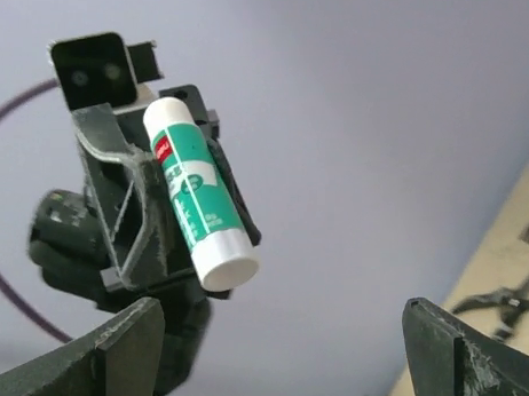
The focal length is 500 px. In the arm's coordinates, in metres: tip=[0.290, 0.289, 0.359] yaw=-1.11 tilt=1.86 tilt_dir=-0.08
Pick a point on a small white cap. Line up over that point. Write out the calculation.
Small white cap: pixel (223, 253)
Where the gripper would land: right of the image
Gap right in the image ~ 0.011 m (measured parallel to the ground, though from here the point appears left of the landing spot)
Gap up in the image ~ 0.013 m
Image right, in the arm's axes = (cos(yaw), sin(yaw)) = (cos(-1.11), sin(-1.11)) = (0.445, -0.896)
Image up, in the arm's axes = (-sin(yaw), cos(yaw)) = (0.896, 0.445)
Move = gap right * image right + gap up * image up = 0.011 * (0.445, -0.896) + 0.013 * (0.896, 0.445) = (0.017, -0.004) m
New position = tip + move = (0.290, 0.289) + (0.017, -0.004) = (0.307, 0.285) m
Length of the move = sqrt(0.017**2 + (-0.004)**2) = 0.017 m
Lined up before moving (within 0.02 m)? 0.017 < 0.02, so yes
